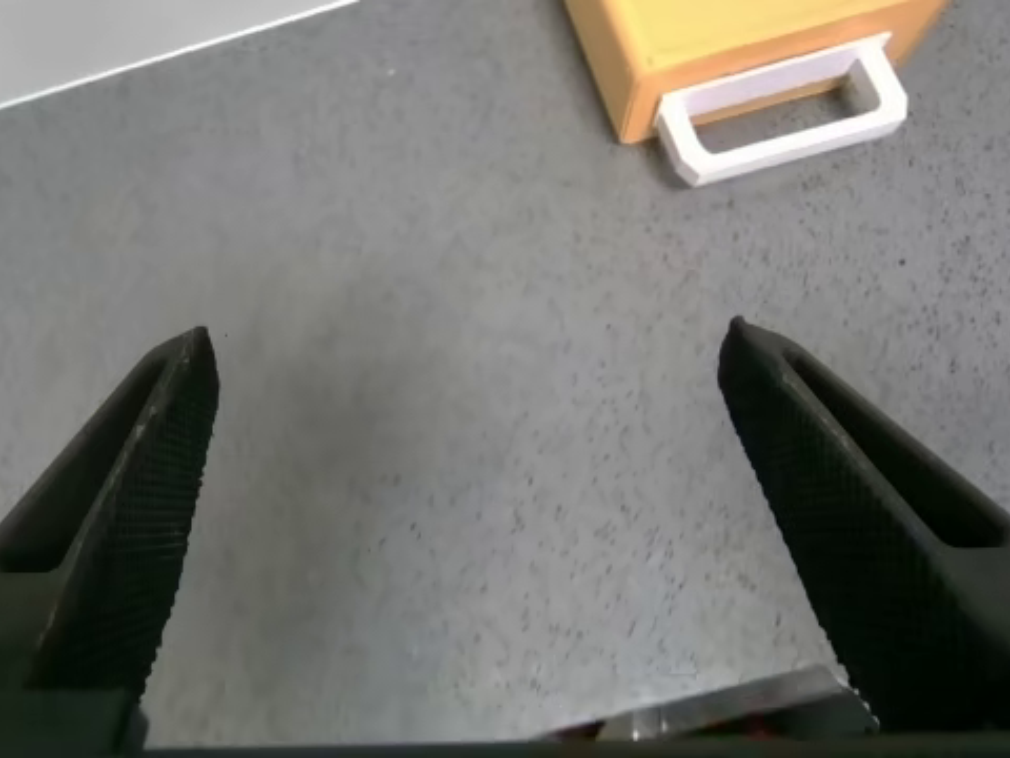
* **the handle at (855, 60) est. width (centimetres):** 6.3
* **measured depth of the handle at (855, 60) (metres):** 0.440
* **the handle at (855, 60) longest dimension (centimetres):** 15.2
